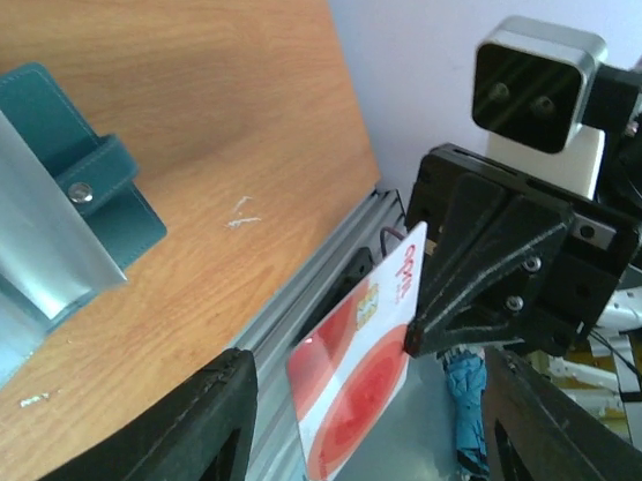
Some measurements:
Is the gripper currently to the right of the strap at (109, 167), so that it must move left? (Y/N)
Y

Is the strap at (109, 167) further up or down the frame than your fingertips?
up

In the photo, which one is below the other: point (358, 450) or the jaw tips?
point (358, 450)

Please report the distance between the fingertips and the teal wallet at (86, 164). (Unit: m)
0.176

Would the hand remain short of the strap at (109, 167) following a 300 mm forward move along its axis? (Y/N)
N

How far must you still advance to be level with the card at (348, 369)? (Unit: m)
0.018

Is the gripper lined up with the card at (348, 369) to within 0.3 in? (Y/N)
N

